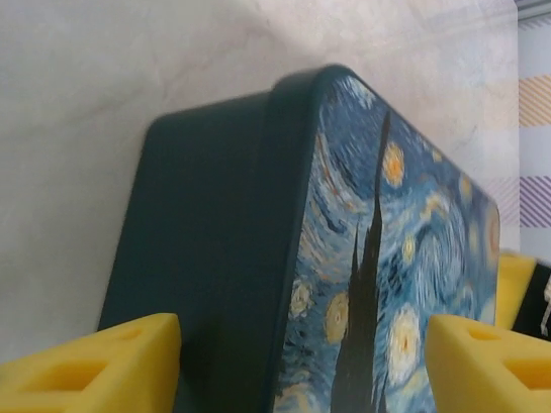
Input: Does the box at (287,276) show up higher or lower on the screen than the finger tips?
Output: higher
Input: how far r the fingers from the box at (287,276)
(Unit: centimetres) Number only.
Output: 2.1
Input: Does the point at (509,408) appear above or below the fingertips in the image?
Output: below
